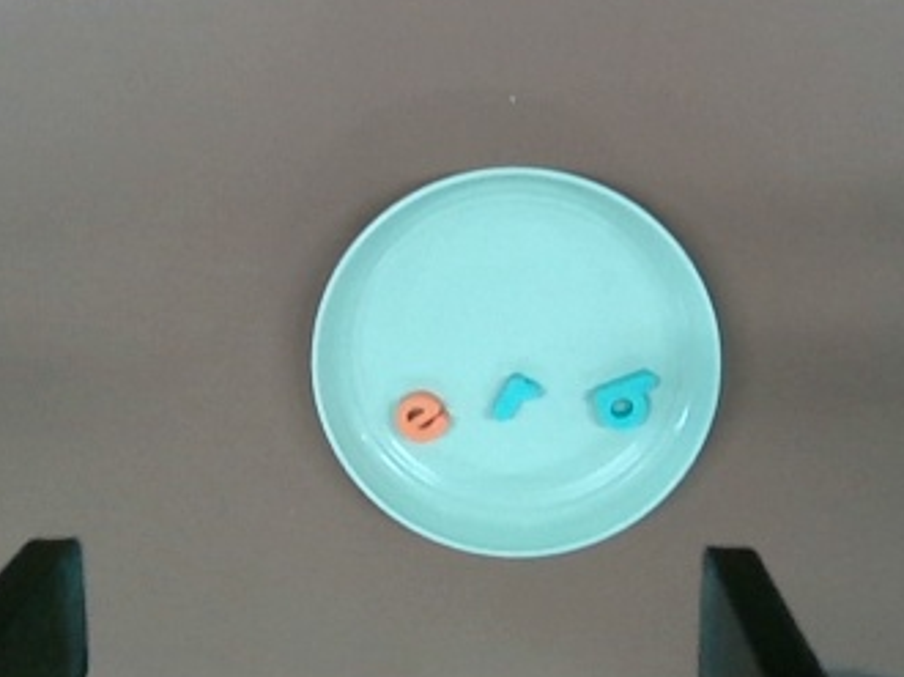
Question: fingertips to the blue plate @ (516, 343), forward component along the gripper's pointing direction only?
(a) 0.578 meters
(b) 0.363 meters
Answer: (b) 0.363 meters

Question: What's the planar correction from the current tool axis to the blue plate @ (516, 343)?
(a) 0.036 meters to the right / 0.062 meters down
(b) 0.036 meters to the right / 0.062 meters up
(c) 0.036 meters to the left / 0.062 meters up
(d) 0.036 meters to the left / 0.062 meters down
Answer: (a) 0.036 meters to the right / 0.062 meters down

